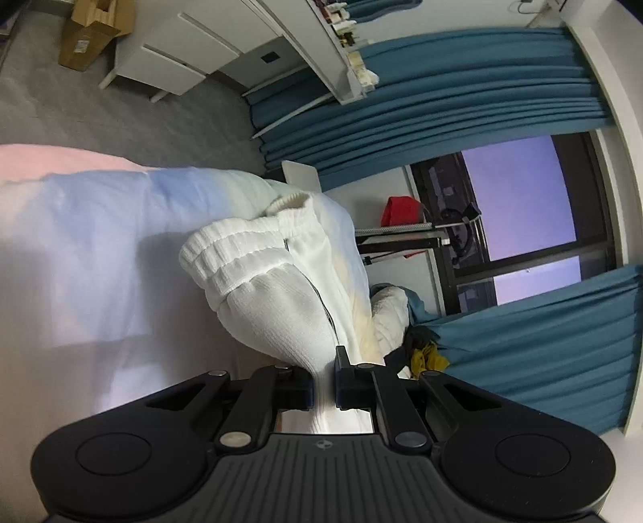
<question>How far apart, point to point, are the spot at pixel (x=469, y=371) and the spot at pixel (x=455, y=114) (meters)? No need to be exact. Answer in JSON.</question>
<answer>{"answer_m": 1.7}</answer>
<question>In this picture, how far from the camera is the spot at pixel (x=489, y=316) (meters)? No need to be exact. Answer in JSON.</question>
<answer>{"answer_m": 1.6}</answer>
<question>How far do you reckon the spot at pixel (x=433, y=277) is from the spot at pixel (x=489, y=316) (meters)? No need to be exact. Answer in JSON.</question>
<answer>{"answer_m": 0.4}</answer>
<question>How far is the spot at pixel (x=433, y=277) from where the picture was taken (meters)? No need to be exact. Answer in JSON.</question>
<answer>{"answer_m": 1.9}</answer>
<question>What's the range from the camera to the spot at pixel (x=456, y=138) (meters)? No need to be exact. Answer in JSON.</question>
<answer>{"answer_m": 1.6}</answer>
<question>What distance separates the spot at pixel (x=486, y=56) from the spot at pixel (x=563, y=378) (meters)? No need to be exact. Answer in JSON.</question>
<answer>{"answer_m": 2.4}</answer>
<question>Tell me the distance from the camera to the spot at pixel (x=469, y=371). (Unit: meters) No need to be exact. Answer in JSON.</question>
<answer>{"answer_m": 1.8}</answer>
